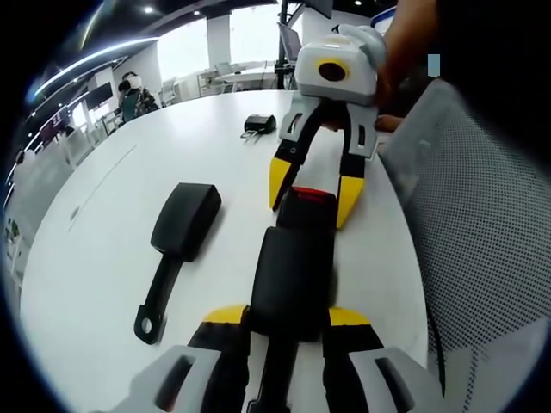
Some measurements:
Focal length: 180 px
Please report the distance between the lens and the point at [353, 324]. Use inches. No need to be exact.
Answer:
3 inches.
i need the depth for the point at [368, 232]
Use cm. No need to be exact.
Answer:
16 centimeters.
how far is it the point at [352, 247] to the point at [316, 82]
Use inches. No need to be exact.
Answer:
6 inches.
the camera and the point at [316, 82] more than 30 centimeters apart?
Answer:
No.
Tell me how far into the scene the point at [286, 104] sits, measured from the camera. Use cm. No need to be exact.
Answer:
43 centimeters.
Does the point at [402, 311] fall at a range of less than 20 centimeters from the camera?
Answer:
Yes.
